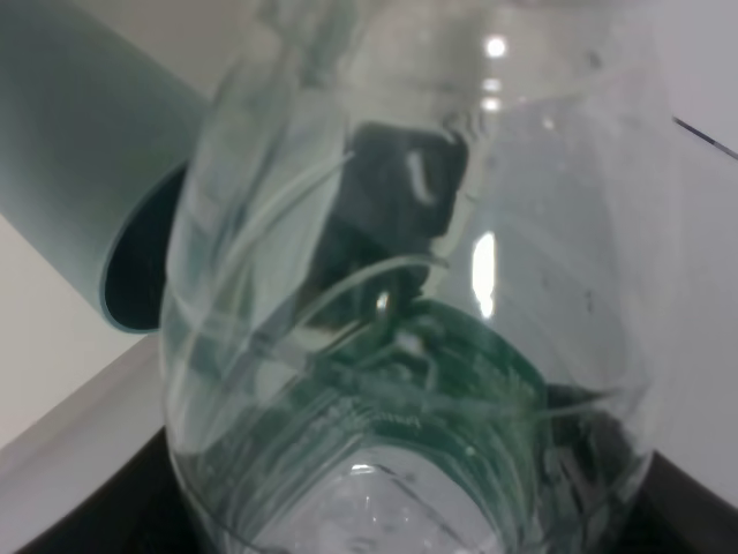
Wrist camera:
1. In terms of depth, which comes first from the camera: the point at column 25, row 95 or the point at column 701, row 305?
The point at column 25, row 95
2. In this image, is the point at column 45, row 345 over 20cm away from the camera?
Yes
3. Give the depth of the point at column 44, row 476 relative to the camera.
43.9cm
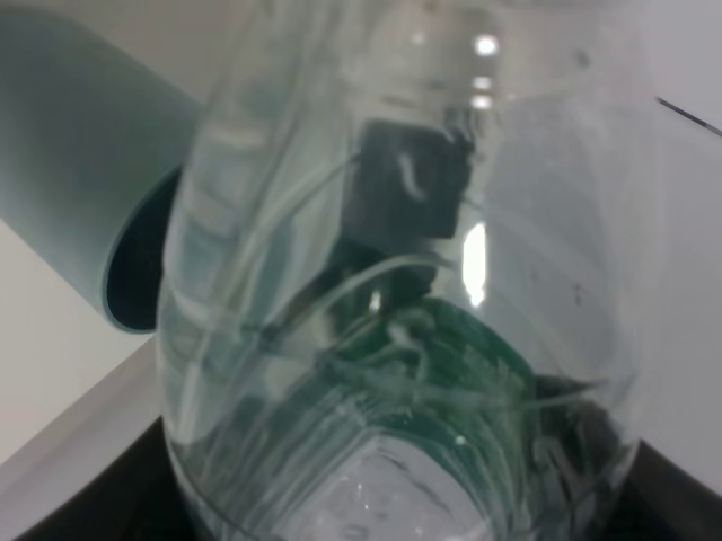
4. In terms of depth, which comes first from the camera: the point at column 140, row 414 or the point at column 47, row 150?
The point at column 47, row 150
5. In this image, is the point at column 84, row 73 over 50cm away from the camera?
No
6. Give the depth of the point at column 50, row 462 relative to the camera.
42.7cm
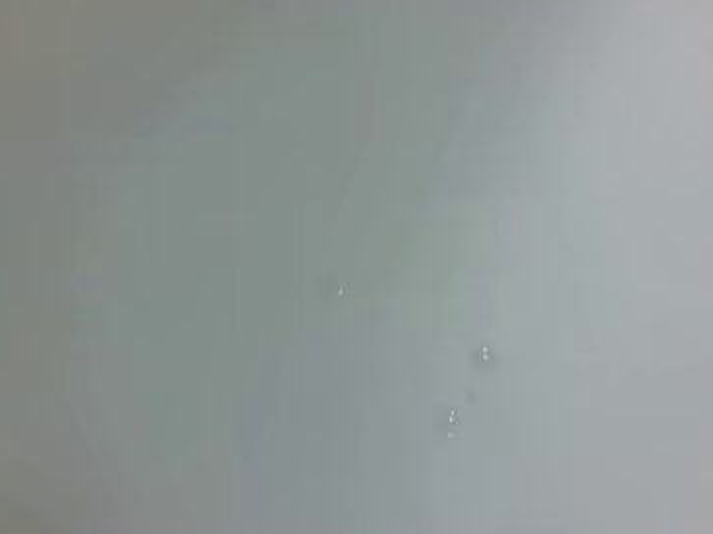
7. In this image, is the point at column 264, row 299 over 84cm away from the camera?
No
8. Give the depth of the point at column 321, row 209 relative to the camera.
41.3cm
